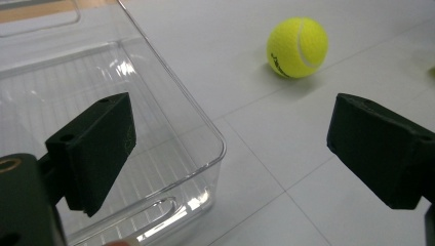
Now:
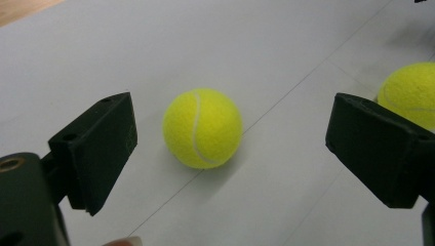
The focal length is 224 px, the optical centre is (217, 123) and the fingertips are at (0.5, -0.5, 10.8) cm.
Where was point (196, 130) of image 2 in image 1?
[299, 40]
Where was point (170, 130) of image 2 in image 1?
[277, 42]
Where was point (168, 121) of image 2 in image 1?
[273, 38]
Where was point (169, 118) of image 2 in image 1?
[274, 36]
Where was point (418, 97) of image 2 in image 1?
out of view
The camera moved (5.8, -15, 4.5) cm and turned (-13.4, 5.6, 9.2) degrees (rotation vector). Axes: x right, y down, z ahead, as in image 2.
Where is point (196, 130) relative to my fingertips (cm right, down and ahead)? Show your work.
In image 1: (299, 40)
Lens distortion: small
Corrected for the turn = (299, 40) rotated by (13.4, -5.6, -9.2) degrees = (264, -35)
Shift in y = -35 - 130 = -165 px
Pixels from centre = -35 - 123 = -158 px
Depth = (focal length * move down - pixels from centre * move ahead) / shift = (224 * (-15) - (-158) * 4.5) / (-165) = (-3360 - (-711)) / (-165) = -2649 / (-165) = 16.1 cm
Right of the camera = (x - centre x) * depth / focal length = (196 - 217) * 16.1 / 224 = -1.5 cm
Down from the camera = (y - centre y) * depth / focal length = (130 - 123) * 16.1 / 224 = 0.5 cm
From the fingertips = (right, down, depth) - fingertips = (-1.5, 0.5, 16.1) - (0.5, -0.5, 10.8) = (-2.0, 1.0, 5.3) cm
Between the fingers? no
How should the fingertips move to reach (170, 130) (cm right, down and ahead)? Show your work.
In image 1: (277, 42)
Lens distortion: small
Corrected for the turn = (277, 42) rotated by (13.4, -5.6, -9.2) degrees = (241, -30)
Shift in y = -30 - 130 = -160 px
Pixels from centre = -30 - 123 = -153 px
Depth = (focal length * move down - pixels from centre * move ahead) / shift = (224 * (-15) - (-153) * 4.5) / (-160) = (-3360 - (-688.5)) / (-160) = -2671.5 / (-160) = 16.7 cm
Right of the camera = (x - centre x) * depth / focal length = (170 - 217) * 16.7 / 224 = -3.5 cm
Down from the camera = (y - centre y) * depth / focal length = (130 - 123) * 16.7 / 224 = 0.5 cm
From the fingertips = (right, down, depth) - fingertips = (-3.5, 0.5, 16.7) - (0.5, -0.5, 10.8) = (-4.0, 1.0, 5.9) cm
Between the fingers? no
